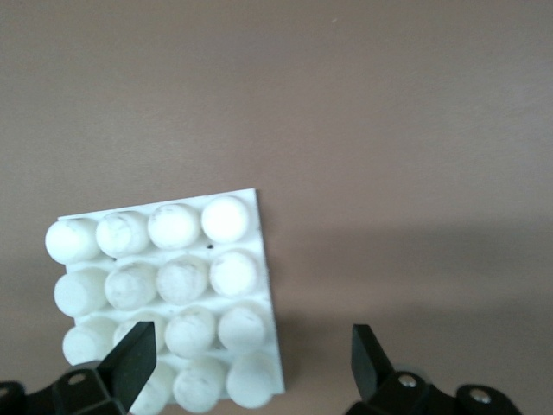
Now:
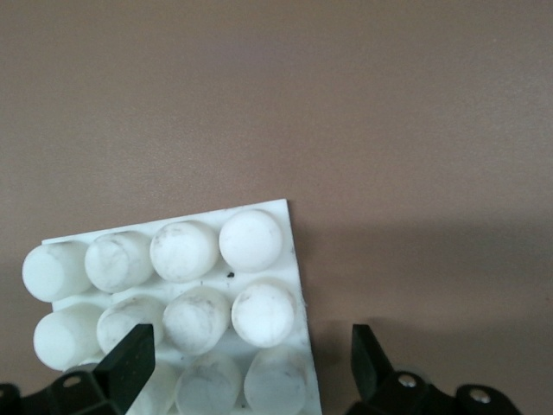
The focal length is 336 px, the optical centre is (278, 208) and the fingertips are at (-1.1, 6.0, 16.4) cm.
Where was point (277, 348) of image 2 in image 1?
[244, 300]
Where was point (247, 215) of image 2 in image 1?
[223, 200]
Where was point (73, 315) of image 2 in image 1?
[86, 275]
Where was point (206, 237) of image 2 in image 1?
[192, 216]
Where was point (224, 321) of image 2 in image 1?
[204, 280]
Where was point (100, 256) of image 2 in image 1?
[109, 229]
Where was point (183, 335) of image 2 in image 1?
[173, 289]
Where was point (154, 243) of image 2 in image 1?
[151, 220]
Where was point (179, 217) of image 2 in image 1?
[170, 200]
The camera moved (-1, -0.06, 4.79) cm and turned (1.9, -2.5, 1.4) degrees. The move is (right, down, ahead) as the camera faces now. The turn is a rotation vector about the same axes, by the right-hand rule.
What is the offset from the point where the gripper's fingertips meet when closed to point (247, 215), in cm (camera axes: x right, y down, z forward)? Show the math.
Match in image 1: (223, 200)
Lens distortion: small
With the camera's turn undone = (223, 200) rotated by (-1.9, 2.5, -1.4) degrees = (238, 212)
Shift in x = 238 - 247 = -9 px, too small to triangulate
Depth by eye ≈ 14.4 cm
Right of the camera = (x - centre x) * depth / focal length = (247 - 278) * 14.4 / 336 = -1.3 cm
Down from the camera = (y - centre y) * depth / focal length = (215 - 208) * 14.4 / 336 = 0.3 cm
From the fingertips = (right, down, depth) - fingertips = (-1.3, 0.3, 14.4) - (-1.1, 6.0, 16.4) = (-0.2, -5.7, -2.0) cm
Would closing now pinch that exact spot? no
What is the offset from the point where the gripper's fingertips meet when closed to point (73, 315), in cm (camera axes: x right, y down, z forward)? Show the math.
Match in image 1: (86, 275)
Lens distortion: small
With the camera's turn undone = (86, 275) rotated by (-1.9, 2.5, -1.4) degrees = (105, 289)
Shift in x = 105 - 73 = 32 px
Pixels from centre = 105 - 278 = -173 px
Depth = (focal length * move right - pixels from centre * move ahead) / shift = (336 * (-1) - (-173) * 4.79) / 32 = (-336 - (-828.67)) / 32 = 492.67 / 32 = 15.4 cm
Right of the camera = (x - centre x) * depth / focal length = (73 - 278) * 15.4 / 336 = -9.4 cm
Down from the camera = (y - centre y) * depth / focal length = (315 - 208) * 15.4 / 336 = 4.9 cm
From the fingertips = (right, down, depth) - fingertips = (-9.4, 4.9, 15.4) - (-1.1, 6.0, 16.4) = (-8.3, -1.1, -1.0) cm
Would closing now pinch that exact spot? no
